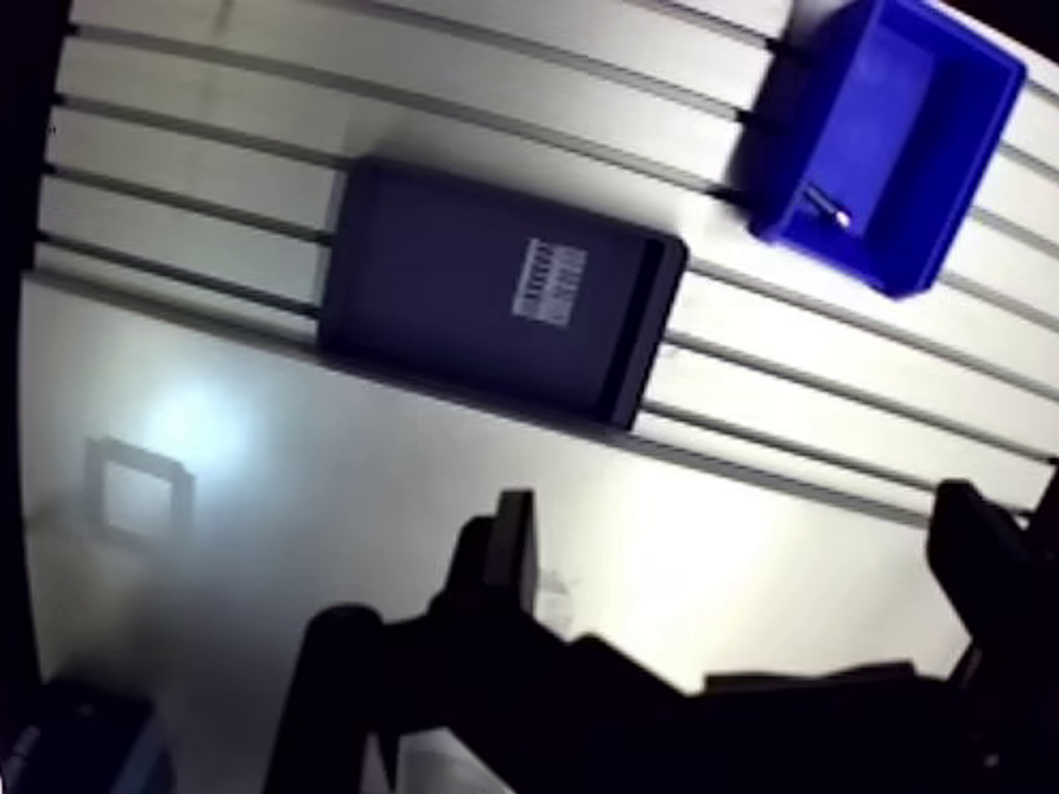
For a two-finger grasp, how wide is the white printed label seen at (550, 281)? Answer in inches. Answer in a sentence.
The span of the white printed label seen at (550, 281) from edge to edge is 1.4 in.
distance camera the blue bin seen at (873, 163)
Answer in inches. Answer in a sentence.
The blue bin seen at (873, 163) has a depth from the camera of 19.2 in.
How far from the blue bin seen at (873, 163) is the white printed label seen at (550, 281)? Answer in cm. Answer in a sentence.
The direct distance between the white printed label seen at (550, 281) and the blue bin seen at (873, 163) works out to 22.2 cm.
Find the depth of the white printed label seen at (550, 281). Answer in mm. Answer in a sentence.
The white printed label seen at (550, 281) has a depth from the camera of 510 mm.
